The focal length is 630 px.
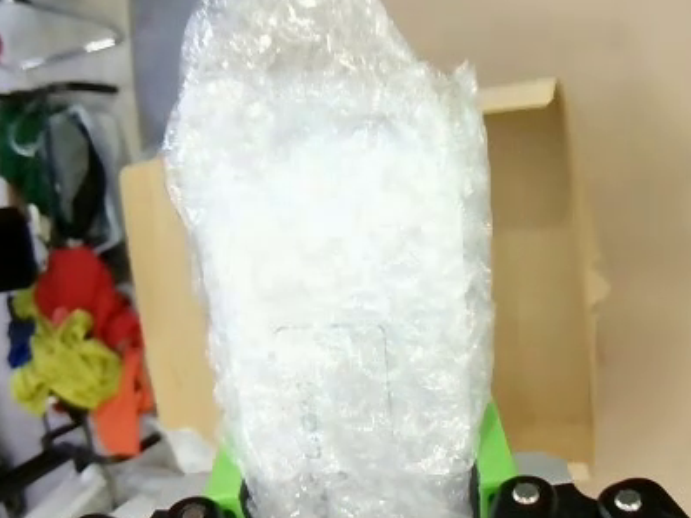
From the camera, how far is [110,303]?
5.100 feet

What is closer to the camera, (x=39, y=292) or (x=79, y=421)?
(x=39, y=292)

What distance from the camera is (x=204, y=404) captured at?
0.51 meters

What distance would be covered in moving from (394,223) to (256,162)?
0.084 ft

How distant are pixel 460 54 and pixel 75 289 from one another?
133.6 cm

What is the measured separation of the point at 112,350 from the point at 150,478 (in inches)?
19.92

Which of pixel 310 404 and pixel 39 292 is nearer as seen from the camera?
pixel 310 404

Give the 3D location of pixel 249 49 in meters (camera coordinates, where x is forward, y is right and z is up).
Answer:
(0.105, -0.017, 0.036)

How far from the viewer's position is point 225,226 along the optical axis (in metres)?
0.11

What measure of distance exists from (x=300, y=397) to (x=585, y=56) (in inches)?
14.53

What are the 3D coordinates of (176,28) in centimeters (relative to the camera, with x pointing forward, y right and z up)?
(154.2, -44.4, 60.2)

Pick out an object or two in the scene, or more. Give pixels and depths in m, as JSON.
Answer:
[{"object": "box", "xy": [536, 254], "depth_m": 0.429}]

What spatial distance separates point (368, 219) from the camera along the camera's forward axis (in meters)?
0.11

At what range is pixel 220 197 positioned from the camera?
109 mm

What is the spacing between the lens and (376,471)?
0.12 metres

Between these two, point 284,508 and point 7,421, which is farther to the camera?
point 7,421

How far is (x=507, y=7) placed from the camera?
1.352 ft

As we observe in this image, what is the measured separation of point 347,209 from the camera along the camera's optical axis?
0.349 ft
